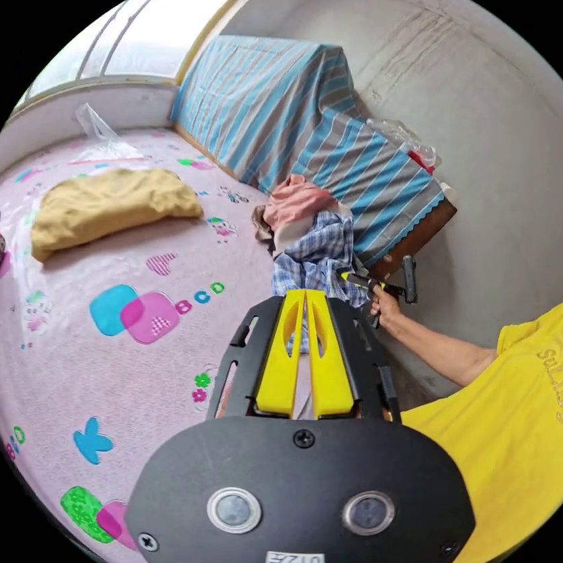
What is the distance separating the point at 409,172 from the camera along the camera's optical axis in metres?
0.611

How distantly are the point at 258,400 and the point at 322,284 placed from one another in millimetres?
478

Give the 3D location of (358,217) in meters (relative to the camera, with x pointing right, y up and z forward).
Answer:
(0.350, 0.299, 0.810)

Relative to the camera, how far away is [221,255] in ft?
1.714

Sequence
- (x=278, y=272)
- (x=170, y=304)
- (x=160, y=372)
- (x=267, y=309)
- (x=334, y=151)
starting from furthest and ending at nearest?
(x=334, y=151) > (x=278, y=272) > (x=170, y=304) > (x=160, y=372) > (x=267, y=309)

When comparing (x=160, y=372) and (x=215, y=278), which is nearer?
(x=160, y=372)

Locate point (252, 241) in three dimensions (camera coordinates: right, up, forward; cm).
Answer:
(-10.0, 13.6, 64.3)

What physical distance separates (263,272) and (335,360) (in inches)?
19.47

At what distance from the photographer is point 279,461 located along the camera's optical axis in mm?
38

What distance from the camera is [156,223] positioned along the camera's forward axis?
48.1cm

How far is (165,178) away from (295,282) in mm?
550

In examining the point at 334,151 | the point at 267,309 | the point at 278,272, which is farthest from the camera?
the point at 334,151

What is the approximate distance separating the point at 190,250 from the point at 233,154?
760mm

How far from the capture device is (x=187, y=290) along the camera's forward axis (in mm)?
391

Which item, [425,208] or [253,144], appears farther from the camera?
[253,144]

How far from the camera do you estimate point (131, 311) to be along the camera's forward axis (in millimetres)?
293

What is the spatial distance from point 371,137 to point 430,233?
19.54 inches

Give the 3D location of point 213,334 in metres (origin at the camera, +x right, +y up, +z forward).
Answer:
(-0.133, -0.099, 0.347)

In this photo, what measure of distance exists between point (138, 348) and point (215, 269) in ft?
0.882

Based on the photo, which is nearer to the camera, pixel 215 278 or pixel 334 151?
pixel 215 278

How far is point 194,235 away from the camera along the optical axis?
1.725ft

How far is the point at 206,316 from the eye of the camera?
0.370 m

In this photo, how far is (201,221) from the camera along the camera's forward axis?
1.924 feet
